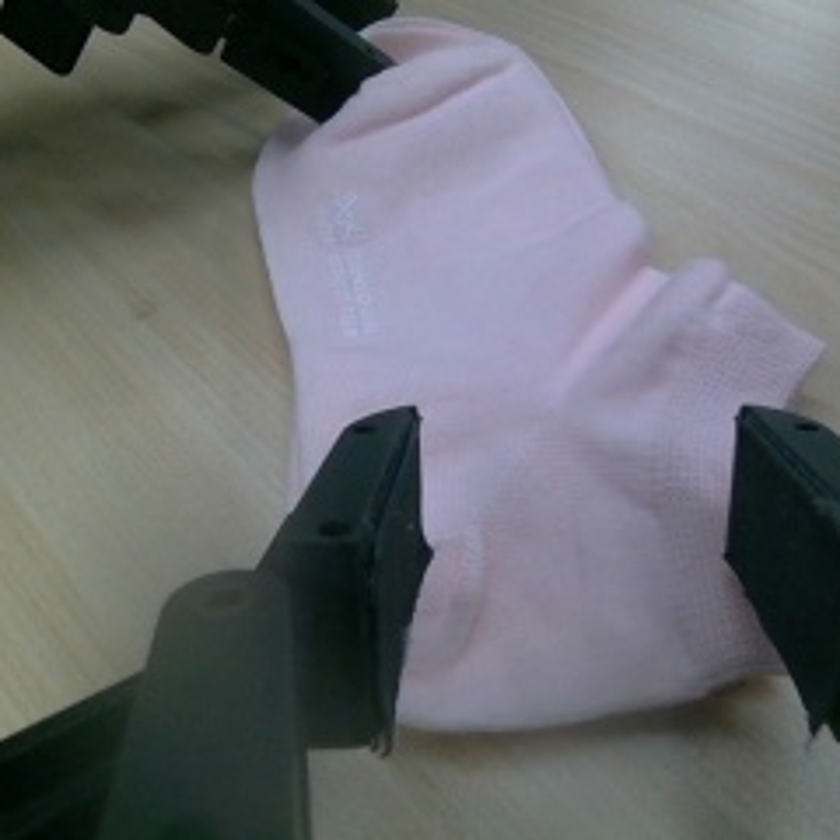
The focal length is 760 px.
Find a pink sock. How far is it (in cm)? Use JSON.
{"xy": [481, 306], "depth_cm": 16.1}
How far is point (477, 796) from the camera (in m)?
0.11
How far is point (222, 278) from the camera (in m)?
0.18
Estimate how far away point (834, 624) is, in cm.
7.2
